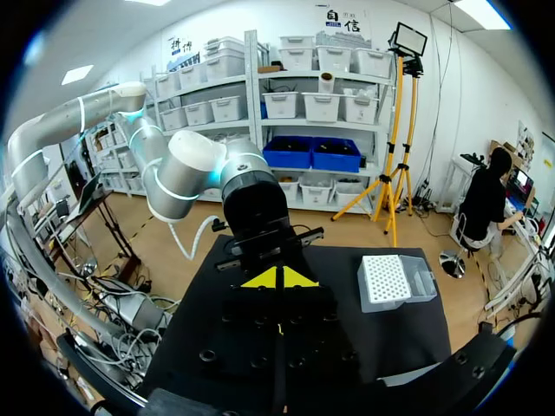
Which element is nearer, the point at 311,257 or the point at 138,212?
the point at 311,257

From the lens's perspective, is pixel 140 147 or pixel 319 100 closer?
pixel 140 147

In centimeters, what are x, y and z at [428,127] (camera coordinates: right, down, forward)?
(173.0, -87.7, 148.7)

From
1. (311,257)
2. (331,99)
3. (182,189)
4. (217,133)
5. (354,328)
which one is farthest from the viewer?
(217,133)

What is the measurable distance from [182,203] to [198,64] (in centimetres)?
173.1

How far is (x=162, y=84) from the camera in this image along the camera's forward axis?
1.35 metres

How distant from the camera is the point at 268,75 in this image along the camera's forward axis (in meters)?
1.21

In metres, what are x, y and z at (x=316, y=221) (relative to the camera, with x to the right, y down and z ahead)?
(0.356, 0.188, 1.803)

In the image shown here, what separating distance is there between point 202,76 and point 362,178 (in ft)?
6.58

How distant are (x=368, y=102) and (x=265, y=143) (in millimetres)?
1053

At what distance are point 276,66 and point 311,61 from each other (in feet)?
0.98

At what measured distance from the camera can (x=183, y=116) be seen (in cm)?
160.4

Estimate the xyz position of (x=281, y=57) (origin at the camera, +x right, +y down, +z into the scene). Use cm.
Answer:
(0.1, -121.0, 117.6)

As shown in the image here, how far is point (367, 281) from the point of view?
0.34 m

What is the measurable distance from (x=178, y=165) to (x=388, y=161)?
149.7 cm

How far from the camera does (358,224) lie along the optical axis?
1713mm

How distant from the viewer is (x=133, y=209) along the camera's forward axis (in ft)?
6.98

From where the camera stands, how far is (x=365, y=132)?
1.78 m

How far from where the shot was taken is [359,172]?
1.52 m

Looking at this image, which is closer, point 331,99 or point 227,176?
point 227,176

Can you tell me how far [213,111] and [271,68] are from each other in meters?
0.67

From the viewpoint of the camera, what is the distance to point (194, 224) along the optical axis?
5.982 feet

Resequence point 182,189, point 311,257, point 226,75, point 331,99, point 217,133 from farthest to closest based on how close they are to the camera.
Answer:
point 217,133 > point 226,75 > point 331,99 > point 311,257 > point 182,189
